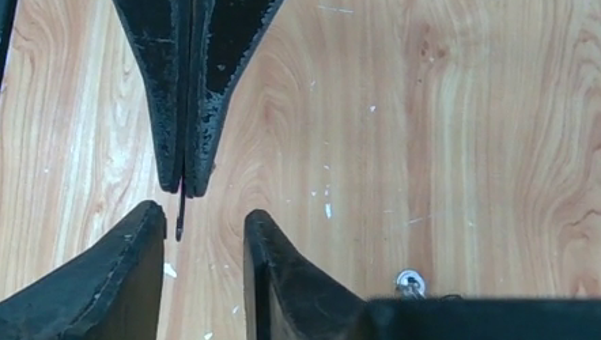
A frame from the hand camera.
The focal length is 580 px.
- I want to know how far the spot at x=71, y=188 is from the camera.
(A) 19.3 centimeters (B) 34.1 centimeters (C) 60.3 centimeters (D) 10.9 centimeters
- B
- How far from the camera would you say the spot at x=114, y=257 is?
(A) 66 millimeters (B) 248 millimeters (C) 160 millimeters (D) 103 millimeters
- D
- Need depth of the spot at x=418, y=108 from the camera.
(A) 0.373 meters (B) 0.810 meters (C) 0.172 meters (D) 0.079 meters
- A
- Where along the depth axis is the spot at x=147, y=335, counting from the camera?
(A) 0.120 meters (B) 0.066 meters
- A
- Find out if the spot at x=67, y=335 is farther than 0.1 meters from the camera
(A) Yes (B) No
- B
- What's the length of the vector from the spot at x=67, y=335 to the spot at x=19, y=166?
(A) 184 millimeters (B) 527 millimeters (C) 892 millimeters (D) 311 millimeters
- D
